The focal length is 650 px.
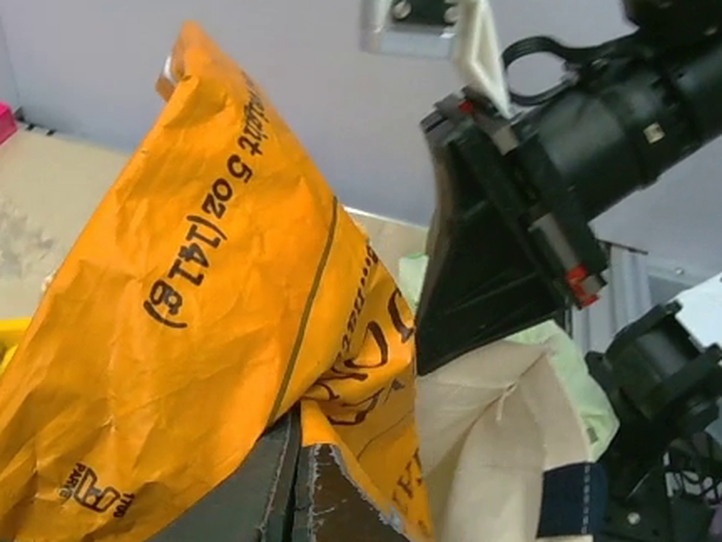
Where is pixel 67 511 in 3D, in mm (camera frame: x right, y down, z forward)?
(-54, 44, 114)

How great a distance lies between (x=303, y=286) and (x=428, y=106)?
652mm

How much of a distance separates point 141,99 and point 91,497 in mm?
798

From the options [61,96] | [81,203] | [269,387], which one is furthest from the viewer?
[61,96]

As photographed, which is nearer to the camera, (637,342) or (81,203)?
(637,342)

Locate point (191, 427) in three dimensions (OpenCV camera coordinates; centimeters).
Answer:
(-3.2, 3.0, 12.1)

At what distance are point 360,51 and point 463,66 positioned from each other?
49.3 cm

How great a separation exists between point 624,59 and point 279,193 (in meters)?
0.199

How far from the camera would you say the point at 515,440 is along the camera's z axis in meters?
0.328

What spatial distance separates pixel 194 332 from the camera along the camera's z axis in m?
0.125

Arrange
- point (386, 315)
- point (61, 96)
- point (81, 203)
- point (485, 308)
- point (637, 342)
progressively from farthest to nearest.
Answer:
point (61, 96) > point (81, 203) > point (637, 342) > point (485, 308) > point (386, 315)

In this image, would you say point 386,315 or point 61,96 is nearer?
point 386,315

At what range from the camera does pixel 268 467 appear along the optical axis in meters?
0.107

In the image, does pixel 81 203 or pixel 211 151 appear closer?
pixel 211 151

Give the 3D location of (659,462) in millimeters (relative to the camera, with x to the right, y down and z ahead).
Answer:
(263, 169, 569)

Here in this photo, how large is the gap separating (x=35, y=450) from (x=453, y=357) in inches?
9.37

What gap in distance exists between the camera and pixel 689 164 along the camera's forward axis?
736 mm

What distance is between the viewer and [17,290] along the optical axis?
24.72 inches

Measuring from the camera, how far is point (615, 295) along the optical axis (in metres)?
0.748

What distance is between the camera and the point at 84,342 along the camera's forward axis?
0.386 feet

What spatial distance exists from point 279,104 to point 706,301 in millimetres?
520

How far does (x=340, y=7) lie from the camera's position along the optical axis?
0.714 metres

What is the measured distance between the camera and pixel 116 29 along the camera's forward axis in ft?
2.565
